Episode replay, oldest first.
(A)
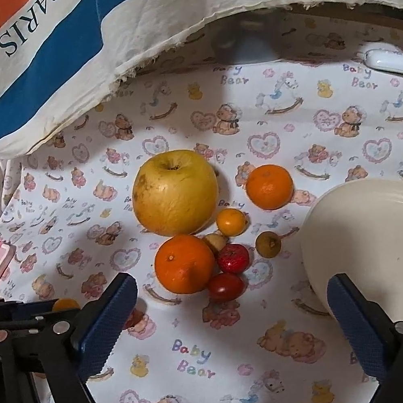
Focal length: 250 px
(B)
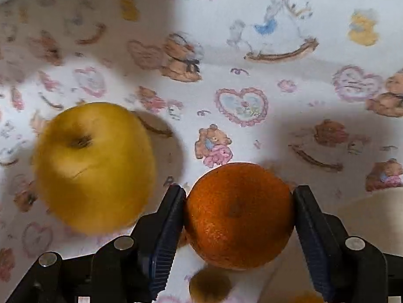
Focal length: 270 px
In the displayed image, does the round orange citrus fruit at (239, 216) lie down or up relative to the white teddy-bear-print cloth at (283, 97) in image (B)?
down
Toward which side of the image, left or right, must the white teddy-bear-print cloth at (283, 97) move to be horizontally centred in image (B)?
left
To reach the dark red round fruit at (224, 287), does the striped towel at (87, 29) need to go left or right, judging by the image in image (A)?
right
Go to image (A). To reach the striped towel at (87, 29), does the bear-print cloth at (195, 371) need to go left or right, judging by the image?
left
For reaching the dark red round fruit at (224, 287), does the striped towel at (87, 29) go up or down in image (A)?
down
